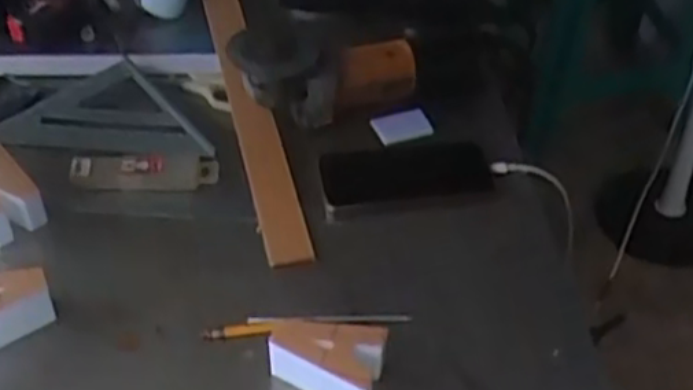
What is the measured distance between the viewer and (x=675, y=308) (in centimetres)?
178.2

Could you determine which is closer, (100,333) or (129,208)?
(100,333)

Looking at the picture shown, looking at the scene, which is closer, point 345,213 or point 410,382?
point 410,382

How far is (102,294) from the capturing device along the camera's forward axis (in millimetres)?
811

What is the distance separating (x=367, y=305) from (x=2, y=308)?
13.62 inches

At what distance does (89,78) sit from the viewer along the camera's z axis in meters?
1.03

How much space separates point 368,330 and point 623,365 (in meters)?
1.06

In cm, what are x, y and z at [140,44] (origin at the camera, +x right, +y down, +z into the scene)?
(-26.3, -19.2, 117.2)

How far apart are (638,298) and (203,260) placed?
1.15 metres

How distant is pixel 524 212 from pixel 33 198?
1.547 feet

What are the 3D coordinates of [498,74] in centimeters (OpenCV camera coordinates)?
(17.1, -13.5, 105.3)

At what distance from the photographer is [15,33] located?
44.58 inches

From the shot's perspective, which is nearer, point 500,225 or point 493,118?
point 500,225

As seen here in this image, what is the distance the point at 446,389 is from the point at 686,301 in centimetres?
121.1

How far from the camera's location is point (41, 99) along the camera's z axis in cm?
102.7

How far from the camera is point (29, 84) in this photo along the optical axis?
104.8 centimetres

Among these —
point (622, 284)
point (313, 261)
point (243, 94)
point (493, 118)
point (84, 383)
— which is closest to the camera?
point (84, 383)

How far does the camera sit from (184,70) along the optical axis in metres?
1.04

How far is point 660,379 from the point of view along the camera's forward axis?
1.65 metres

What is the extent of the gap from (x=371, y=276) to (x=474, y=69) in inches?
10.73

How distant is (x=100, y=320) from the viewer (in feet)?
2.59

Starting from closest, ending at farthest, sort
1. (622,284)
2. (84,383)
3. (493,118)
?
1. (84,383)
2. (493,118)
3. (622,284)

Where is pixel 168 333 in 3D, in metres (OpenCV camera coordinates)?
(-0.152, 0.118, 0.777)
